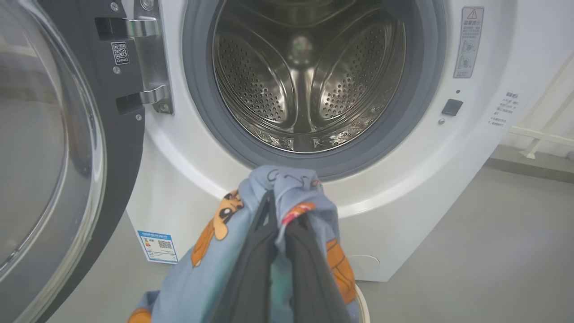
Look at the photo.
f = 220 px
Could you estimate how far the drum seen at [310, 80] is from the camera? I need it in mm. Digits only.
581
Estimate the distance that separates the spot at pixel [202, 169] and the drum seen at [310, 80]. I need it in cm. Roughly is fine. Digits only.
38
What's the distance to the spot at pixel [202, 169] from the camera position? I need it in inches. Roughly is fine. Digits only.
14
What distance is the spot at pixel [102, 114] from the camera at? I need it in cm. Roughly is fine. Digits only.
19
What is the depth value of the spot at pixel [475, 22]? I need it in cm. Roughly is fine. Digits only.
24
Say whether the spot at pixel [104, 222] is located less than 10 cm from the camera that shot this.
No.
